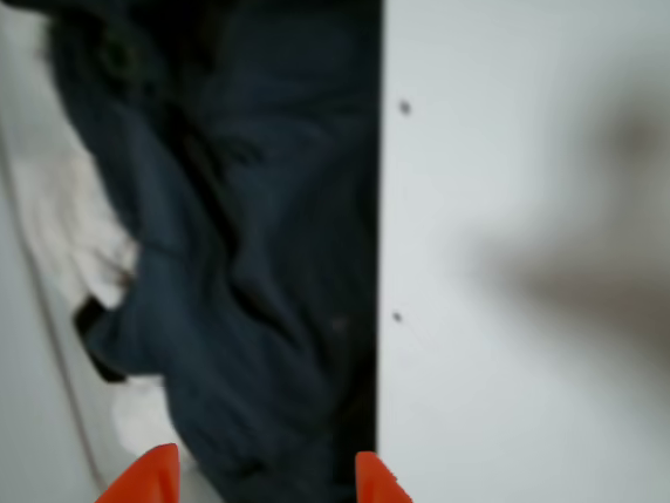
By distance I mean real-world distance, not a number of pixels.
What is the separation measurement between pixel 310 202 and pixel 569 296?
277 mm

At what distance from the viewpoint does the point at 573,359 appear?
22.2 centimetres

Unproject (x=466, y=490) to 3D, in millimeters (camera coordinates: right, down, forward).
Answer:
(101, 184, 310)

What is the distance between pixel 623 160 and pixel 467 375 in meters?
0.16

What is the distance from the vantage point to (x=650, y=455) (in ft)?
0.66

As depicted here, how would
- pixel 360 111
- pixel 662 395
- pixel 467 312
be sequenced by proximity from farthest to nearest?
pixel 360 111 → pixel 467 312 → pixel 662 395

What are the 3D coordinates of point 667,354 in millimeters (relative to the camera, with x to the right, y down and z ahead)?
(155, 48, 189)

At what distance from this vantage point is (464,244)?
0.26 m

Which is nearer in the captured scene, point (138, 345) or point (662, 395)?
point (662, 395)

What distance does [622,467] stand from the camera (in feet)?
0.69

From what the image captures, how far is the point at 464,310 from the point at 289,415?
0.40 meters

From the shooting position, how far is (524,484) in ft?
0.88

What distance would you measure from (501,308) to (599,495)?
11.5cm

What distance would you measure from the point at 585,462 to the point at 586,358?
0.209 ft

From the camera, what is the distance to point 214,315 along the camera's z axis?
553 millimetres

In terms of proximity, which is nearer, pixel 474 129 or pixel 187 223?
pixel 474 129

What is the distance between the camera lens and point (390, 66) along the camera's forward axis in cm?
26.9

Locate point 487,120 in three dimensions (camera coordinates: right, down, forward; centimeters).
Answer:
(8.6, -7.3, 23.1)

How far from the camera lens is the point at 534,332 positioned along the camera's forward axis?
237 millimetres

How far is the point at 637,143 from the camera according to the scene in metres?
0.18

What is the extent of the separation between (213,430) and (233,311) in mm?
275

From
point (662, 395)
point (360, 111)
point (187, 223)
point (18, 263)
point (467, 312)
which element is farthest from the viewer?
point (18, 263)

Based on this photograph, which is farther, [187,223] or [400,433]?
[187,223]
